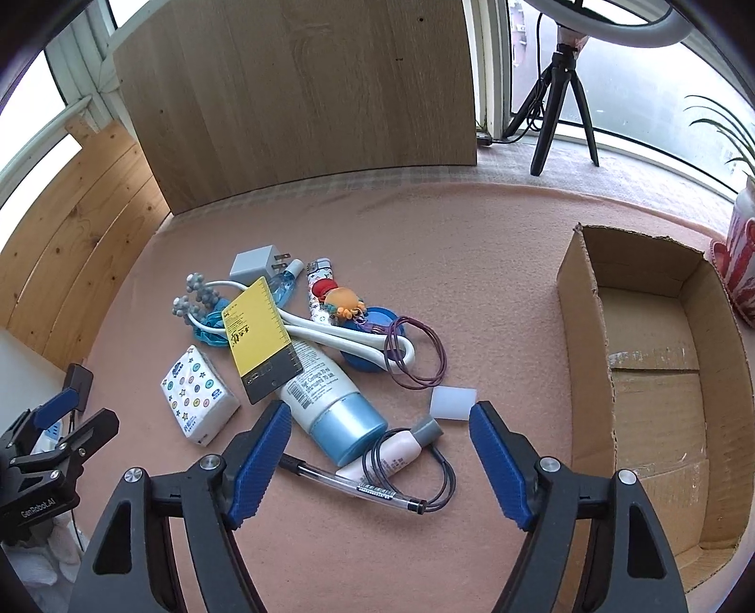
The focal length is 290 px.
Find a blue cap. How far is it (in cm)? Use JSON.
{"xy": [349, 424], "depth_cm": 16.6}
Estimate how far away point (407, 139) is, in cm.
31.3
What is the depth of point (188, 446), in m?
0.204
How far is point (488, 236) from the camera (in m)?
0.255
